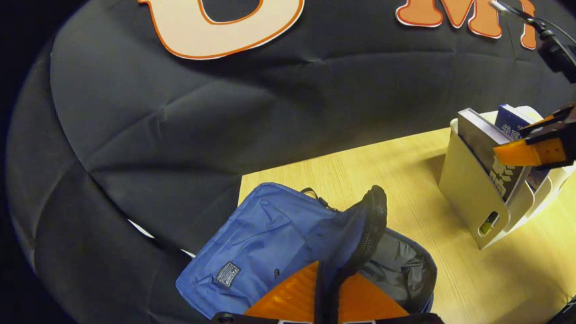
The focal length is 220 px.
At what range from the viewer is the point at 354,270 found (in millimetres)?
108

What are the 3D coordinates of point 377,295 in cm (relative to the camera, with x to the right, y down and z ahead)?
(4.3, 7.8, 8.2)

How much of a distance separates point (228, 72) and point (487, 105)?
0.765 metres

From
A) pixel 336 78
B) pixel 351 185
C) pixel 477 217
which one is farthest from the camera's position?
pixel 351 185

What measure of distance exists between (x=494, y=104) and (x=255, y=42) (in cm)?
73.0

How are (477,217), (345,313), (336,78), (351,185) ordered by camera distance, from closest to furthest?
1. (345,313)
2. (477,217)
3. (336,78)
4. (351,185)

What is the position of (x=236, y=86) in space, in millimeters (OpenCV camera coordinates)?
(-118, -188, 433)

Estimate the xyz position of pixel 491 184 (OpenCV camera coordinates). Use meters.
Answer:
(0.328, 0.036, 0.225)

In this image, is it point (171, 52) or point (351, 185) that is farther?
point (351, 185)

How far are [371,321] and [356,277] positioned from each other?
0.046 meters

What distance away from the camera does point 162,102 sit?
414 millimetres

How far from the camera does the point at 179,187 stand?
60.1 centimetres

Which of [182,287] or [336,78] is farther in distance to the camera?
[336,78]

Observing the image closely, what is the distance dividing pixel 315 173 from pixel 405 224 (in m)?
0.301

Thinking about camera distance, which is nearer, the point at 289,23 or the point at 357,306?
the point at 357,306

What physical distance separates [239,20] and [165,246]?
0.814 meters

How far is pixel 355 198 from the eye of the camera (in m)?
0.498

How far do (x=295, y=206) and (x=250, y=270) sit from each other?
0.158 metres

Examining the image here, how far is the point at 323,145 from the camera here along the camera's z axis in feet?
2.019

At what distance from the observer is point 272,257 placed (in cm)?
30.8

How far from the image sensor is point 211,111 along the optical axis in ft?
1.549

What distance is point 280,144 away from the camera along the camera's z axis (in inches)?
23.62

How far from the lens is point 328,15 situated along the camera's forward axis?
30.3 cm
